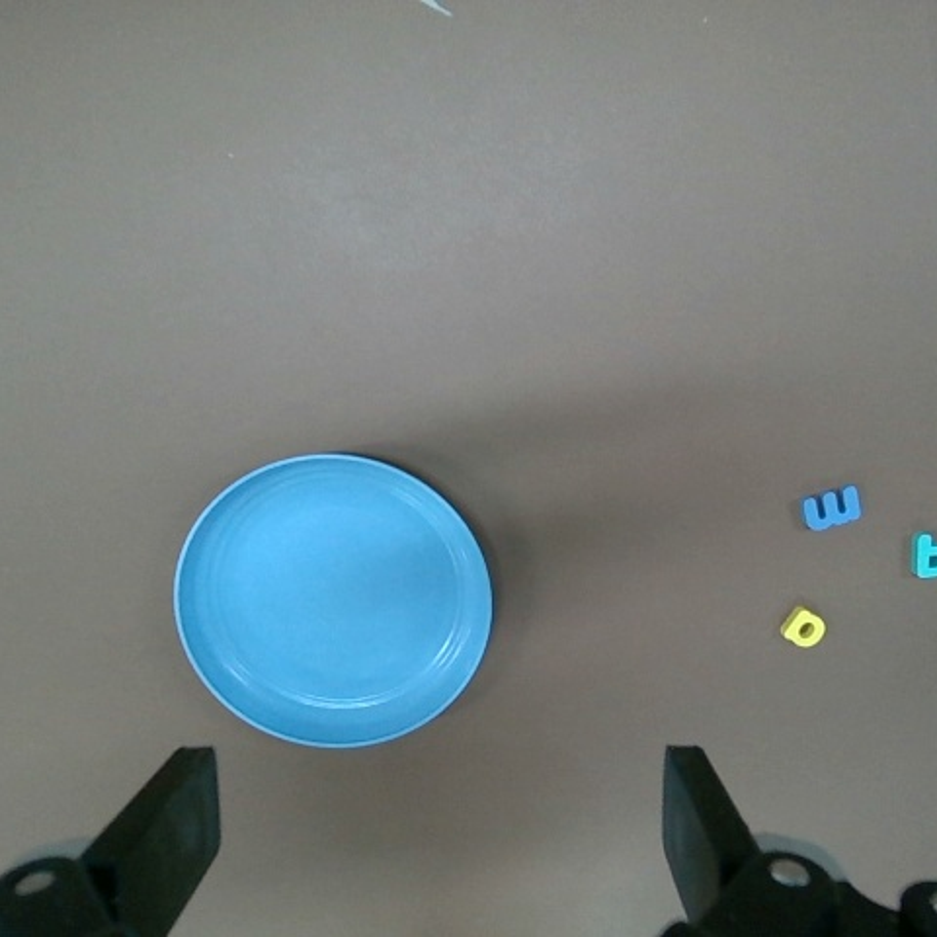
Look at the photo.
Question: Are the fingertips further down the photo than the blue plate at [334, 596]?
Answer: yes

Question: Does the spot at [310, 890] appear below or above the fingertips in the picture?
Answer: below

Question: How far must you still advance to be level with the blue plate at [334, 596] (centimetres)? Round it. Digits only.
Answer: 33

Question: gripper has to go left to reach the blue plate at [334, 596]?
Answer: yes

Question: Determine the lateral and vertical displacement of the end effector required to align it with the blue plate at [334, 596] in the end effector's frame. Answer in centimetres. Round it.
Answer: left: 9 and down: 4

